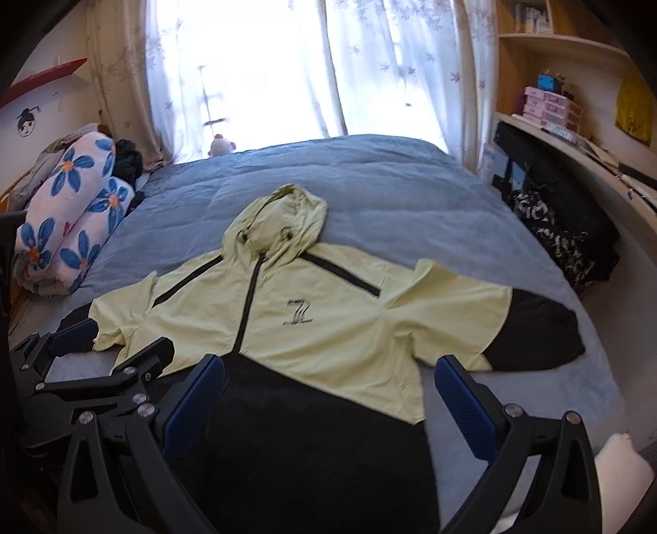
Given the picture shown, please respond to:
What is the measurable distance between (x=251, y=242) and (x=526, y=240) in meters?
0.71

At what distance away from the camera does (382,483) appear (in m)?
0.21

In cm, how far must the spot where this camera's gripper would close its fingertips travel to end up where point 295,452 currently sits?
20.7

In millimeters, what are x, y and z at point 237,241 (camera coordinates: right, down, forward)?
(-216, -98, 565)

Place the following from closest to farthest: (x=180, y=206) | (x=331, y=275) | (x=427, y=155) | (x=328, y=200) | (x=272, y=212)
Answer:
(x=331, y=275) < (x=272, y=212) < (x=328, y=200) < (x=180, y=206) < (x=427, y=155)

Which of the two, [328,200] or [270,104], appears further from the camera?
[270,104]

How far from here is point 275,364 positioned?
0.36 metres

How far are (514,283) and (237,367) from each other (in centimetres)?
55.6

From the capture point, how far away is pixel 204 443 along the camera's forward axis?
24.6 cm

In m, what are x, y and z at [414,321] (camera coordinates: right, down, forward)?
(0.130, 0.059, 0.362)

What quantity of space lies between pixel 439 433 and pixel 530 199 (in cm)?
101.5

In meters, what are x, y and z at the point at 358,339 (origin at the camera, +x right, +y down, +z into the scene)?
(0.045, 0.085, 0.373)

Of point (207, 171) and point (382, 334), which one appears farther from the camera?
point (207, 171)

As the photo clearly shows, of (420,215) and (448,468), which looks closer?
(448,468)

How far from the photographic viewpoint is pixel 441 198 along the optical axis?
0.67 m

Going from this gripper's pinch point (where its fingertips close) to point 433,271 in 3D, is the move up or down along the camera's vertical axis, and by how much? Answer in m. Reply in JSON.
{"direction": "up", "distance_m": 0.057}

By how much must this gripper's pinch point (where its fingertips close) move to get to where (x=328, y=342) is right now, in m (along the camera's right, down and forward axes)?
(-0.001, 0.054, 0.248)

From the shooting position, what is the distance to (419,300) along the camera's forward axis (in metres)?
0.41

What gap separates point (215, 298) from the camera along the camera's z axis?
0.47 meters

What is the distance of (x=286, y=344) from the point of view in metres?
0.38

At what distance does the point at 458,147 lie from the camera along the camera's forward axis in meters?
1.05

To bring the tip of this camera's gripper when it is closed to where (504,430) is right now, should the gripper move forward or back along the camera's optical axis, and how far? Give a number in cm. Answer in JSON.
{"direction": "back", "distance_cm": 7.2}

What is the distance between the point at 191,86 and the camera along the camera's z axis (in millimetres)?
939

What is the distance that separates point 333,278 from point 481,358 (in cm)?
30.3

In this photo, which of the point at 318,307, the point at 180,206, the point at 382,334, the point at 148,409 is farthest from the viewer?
the point at 180,206

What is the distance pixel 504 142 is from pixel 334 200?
0.90 meters

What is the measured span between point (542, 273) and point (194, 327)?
759 millimetres
